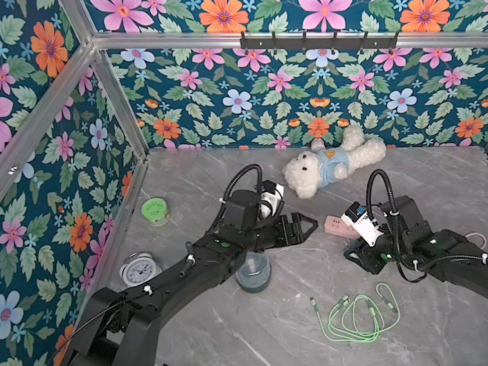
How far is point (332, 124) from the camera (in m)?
1.188
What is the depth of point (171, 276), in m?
0.534
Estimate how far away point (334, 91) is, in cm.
109.4
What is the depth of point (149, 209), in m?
1.022
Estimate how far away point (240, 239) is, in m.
0.681
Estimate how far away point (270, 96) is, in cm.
111.1
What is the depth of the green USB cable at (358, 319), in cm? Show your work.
Endpoints: (353, 296), (362, 342)
Actual size ≈ 10.5 cm
Size in the image = √((362 − 353)² + (342 − 296)²) = 47 px
Focal length ≈ 370 px
Depth = focal length × actual size / size in the image = 370 × 10.5 / 47 = 82.7 cm
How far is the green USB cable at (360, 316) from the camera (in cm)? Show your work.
Endpoints: (318, 324), (401, 308)
Actual size ≈ 20.0 cm
Size in the image = √((401 − 318)² + (324 − 308)²) = 85 px
Depth = focal length × actual size / size in the image = 370 × 20.0 / 85 = 87.1 cm
